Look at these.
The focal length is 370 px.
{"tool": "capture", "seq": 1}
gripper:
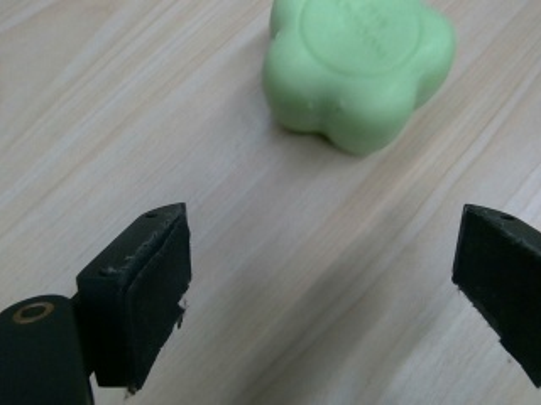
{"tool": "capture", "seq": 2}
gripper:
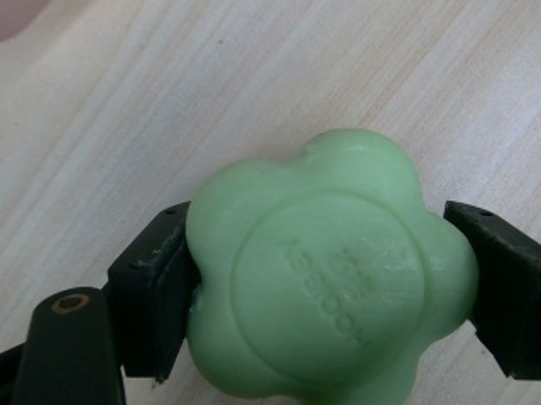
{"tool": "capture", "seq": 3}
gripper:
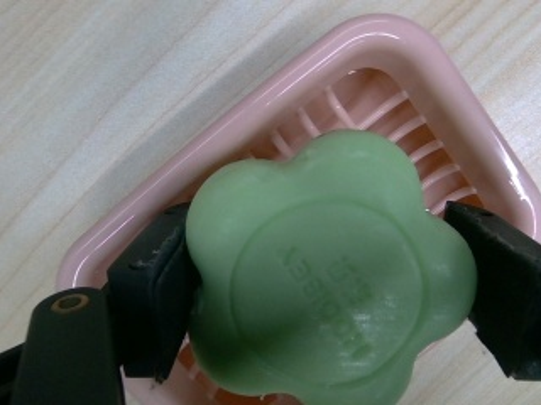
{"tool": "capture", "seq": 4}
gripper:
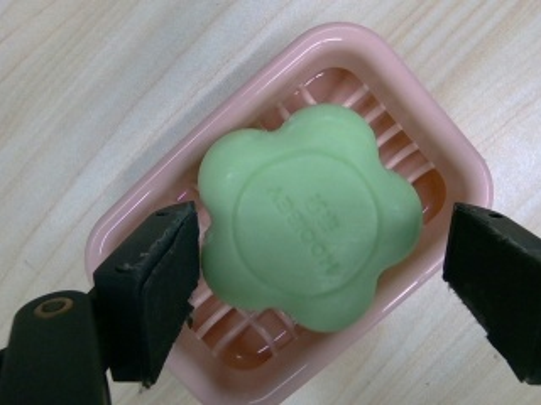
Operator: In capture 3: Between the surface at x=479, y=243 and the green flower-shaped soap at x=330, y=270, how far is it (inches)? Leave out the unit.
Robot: 1.5
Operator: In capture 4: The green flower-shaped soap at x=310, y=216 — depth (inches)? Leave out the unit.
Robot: 3.7
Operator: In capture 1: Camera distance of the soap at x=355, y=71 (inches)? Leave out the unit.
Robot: 4.3
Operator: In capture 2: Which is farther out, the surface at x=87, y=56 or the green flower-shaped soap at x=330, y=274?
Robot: surface at x=87, y=56
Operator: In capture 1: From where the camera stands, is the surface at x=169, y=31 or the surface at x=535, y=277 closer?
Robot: surface at x=535, y=277
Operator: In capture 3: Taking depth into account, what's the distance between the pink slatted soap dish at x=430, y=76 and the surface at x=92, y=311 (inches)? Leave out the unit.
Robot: 3.7
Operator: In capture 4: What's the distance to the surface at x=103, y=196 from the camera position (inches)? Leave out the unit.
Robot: 6.0
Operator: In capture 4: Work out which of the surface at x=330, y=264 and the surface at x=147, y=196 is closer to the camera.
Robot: surface at x=330, y=264
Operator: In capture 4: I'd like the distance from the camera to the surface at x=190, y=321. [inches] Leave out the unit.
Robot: 5.3
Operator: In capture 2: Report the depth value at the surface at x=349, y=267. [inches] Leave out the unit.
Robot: 2.7
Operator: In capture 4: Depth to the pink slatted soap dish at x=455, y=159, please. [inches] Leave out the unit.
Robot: 4.6
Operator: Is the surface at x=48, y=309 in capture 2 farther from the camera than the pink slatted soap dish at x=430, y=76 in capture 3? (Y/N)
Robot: N
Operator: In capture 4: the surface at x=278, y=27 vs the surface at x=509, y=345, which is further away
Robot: surface at x=278, y=27
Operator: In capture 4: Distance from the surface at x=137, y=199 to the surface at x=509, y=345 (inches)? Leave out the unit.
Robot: 4.2
